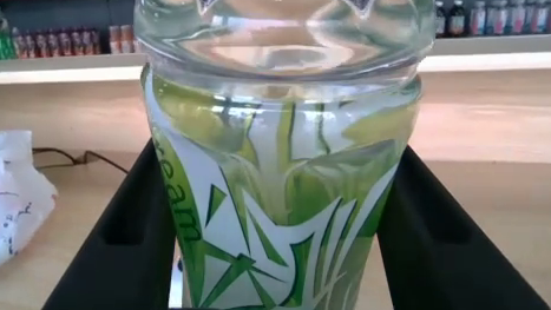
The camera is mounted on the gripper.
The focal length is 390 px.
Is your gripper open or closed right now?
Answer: It is partly open, with its fingers on either side of a clear container.
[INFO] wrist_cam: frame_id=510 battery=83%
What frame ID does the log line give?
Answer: The frame ID is 510.
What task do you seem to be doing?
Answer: Gripping a clear, patterned container.
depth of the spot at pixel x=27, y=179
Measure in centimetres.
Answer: 45.4
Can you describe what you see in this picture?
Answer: A clear container with a green and white design is held up close between two dark gripper fingers, with a pale wooden surface and a shelf of small bottles behind it.
